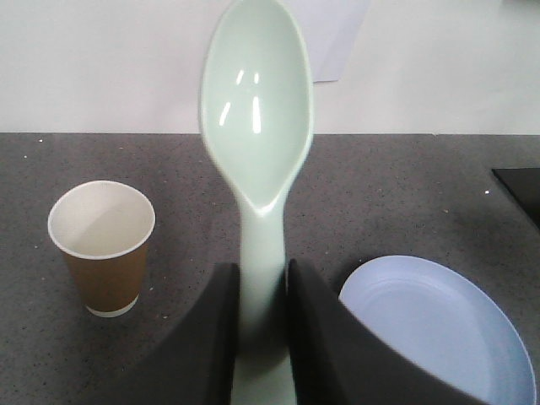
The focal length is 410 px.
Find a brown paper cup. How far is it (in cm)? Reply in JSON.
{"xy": [102, 221], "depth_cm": 42.5}
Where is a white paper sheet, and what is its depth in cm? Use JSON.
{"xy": [329, 23], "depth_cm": 57.6}
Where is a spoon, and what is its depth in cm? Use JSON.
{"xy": [256, 89], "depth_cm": 13.9}
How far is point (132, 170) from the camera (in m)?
0.598
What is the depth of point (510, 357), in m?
0.475
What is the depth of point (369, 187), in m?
0.667
